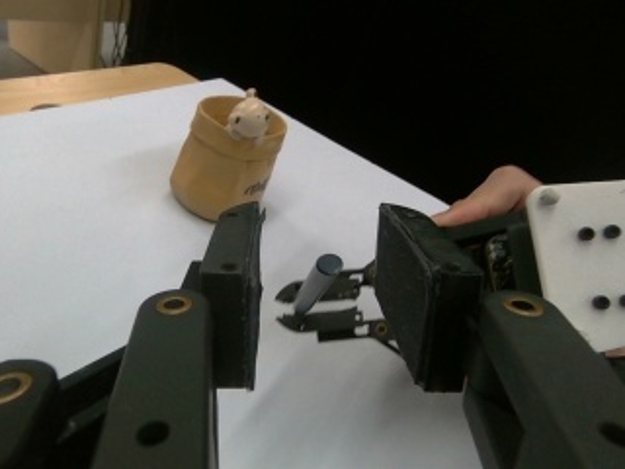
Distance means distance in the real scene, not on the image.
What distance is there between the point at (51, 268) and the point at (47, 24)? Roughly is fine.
Looks like 199 cm.

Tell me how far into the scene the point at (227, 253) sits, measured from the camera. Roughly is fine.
8 cm, roughly.

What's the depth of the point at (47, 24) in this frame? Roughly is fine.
171 cm.

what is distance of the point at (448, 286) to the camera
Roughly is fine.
Estimated at 8 cm.

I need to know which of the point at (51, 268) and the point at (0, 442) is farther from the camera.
That's the point at (51, 268).

